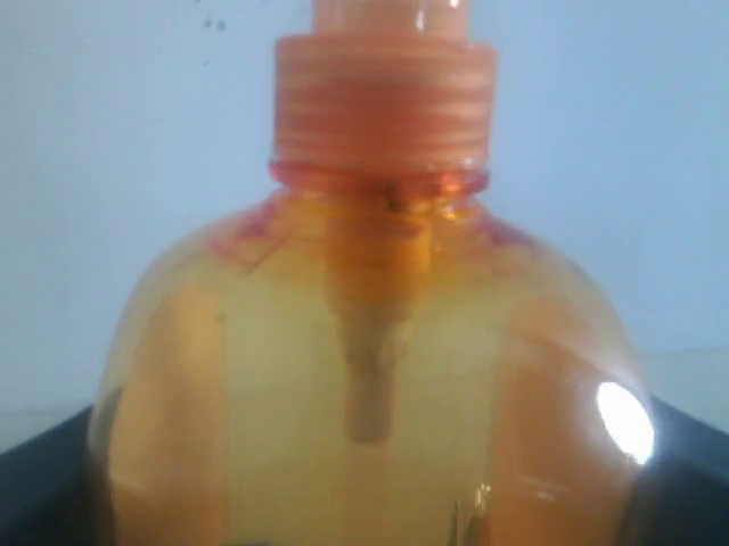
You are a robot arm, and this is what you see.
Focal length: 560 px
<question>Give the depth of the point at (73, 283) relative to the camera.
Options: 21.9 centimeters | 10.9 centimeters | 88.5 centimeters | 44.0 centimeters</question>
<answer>44.0 centimeters</answer>
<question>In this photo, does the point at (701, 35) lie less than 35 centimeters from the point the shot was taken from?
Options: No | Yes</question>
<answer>No</answer>
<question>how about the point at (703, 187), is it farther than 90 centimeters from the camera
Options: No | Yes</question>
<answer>No</answer>
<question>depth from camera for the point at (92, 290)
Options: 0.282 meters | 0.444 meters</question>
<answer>0.444 meters</answer>
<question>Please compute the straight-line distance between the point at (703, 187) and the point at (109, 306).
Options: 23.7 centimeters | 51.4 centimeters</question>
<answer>51.4 centimeters</answer>
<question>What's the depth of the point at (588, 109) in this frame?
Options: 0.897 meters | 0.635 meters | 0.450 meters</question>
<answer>0.450 meters</answer>
